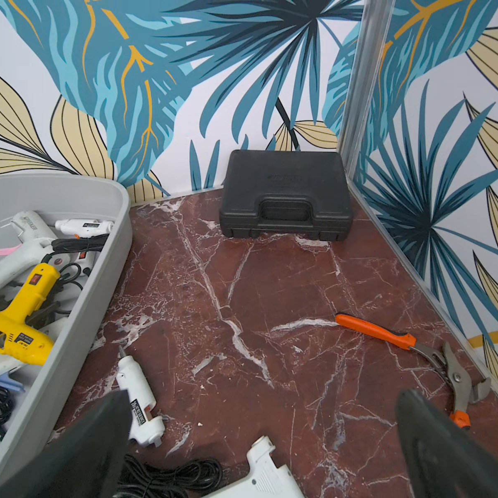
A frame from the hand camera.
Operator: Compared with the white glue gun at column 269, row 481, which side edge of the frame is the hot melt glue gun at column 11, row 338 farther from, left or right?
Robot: right
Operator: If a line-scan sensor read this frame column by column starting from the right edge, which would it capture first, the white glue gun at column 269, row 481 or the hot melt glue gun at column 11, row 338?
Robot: the white glue gun
